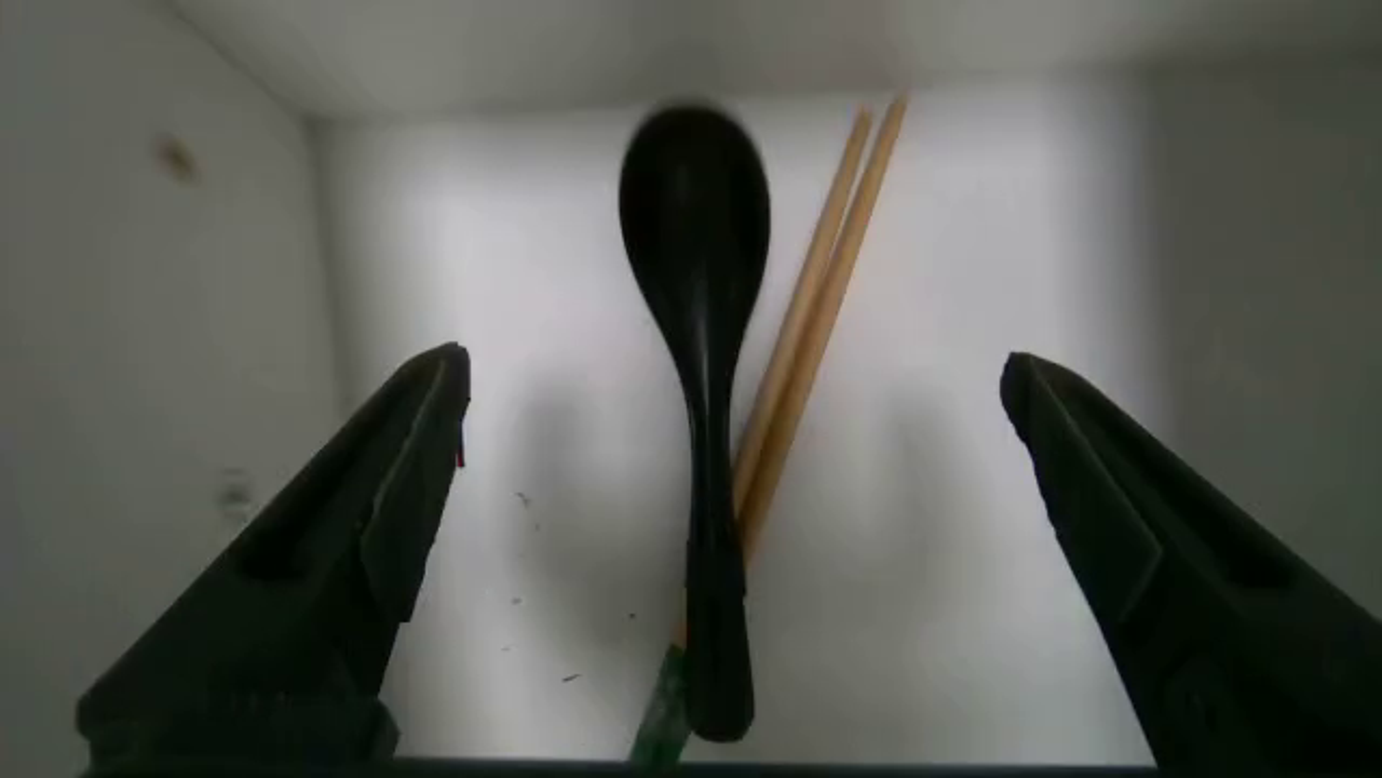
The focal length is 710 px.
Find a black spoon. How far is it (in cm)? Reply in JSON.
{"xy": [694, 182], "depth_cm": 18.8}
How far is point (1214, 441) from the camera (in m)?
0.227
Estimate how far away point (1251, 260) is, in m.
0.229
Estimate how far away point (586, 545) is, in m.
0.207
